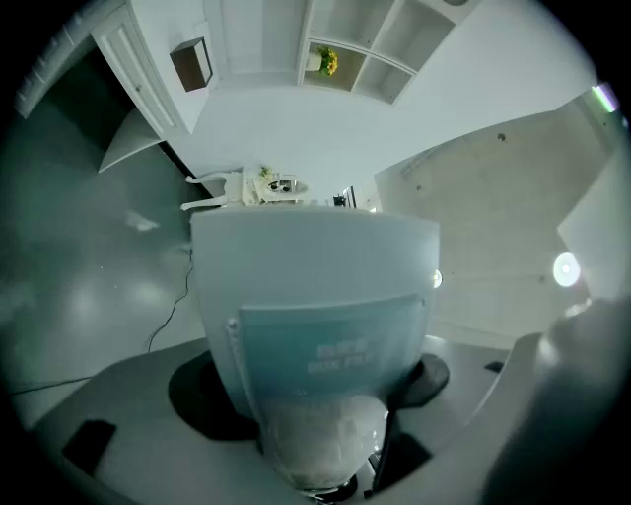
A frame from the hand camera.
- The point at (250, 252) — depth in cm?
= 4.9
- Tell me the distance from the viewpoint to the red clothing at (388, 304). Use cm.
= Not visible.
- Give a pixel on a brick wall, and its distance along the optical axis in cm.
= Not visible.
